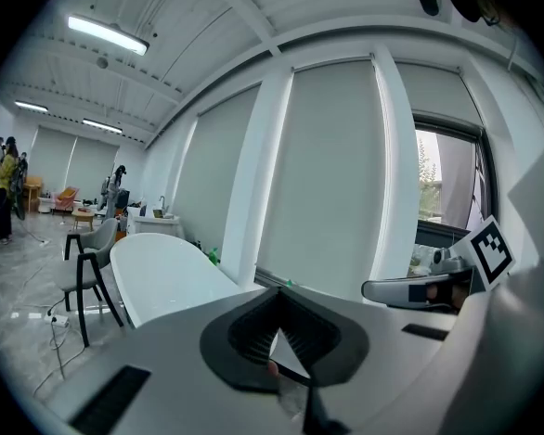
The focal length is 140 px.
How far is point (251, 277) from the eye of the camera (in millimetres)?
1005

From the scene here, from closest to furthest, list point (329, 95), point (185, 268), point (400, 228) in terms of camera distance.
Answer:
point (400, 228), point (329, 95), point (185, 268)

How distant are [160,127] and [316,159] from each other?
3.529 m

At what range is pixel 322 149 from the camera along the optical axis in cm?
83.6

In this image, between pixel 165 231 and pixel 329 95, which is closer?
pixel 329 95

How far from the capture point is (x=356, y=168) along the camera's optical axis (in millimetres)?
721

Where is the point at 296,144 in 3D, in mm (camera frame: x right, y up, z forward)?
(175, 531, 938)

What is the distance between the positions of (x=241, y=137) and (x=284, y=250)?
1.112 metres

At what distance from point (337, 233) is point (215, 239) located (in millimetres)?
1059

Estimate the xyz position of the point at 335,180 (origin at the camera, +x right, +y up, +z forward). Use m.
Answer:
(0.379, 0.224, 0.779)

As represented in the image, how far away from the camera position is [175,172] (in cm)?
181.5

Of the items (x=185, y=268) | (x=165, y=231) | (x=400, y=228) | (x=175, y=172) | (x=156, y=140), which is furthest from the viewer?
(x=156, y=140)

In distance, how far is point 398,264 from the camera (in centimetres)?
54.0

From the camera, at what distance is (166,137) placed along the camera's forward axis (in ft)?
7.216

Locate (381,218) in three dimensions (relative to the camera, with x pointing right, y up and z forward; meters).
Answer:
(0.580, -0.003, 0.632)

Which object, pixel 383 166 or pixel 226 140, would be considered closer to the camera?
pixel 383 166

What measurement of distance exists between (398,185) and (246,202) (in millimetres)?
900

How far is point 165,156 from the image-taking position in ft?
6.502

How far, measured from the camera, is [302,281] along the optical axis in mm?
825

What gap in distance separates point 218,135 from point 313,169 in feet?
4.104

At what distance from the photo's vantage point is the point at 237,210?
0.944 m

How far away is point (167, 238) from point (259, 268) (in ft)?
2.764
